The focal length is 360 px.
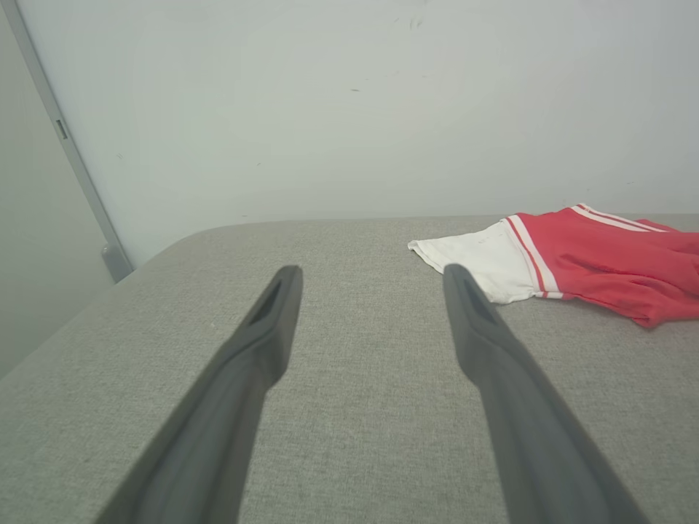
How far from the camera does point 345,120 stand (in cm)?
64.4

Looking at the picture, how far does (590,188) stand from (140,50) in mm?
867

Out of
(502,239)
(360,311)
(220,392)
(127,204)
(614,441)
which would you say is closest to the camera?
(220,392)

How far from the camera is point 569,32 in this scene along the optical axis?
0.50 m

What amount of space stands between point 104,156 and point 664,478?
99.0cm

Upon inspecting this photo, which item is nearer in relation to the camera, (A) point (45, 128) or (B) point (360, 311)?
(B) point (360, 311)

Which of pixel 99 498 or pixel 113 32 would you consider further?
pixel 113 32

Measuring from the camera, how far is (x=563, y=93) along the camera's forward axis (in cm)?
54.2

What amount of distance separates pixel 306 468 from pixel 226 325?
0.16m

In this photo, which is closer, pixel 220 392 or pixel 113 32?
pixel 220 392

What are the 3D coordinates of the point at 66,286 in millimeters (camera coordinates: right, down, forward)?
(-591, 50, 784)

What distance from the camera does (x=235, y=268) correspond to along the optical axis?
42.9 cm

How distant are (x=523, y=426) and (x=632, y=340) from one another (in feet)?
0.84

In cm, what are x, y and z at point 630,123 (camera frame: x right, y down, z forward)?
(47.6, -23.6, 54.1)

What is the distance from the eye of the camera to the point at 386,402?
0.24 metres

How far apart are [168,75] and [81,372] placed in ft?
1.88

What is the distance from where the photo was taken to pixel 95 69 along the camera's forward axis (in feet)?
2.27

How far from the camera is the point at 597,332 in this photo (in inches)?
9.96

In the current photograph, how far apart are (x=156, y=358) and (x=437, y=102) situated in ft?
1.81

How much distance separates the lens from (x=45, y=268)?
2.424 feet

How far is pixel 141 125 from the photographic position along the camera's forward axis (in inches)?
28.90

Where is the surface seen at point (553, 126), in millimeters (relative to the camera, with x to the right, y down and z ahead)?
(350, -234, 571)

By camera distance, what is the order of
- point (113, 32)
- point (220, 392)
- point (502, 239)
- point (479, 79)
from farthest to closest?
point (113, 32) → point (479, 79) → point (502, 239) → point (220, 392)
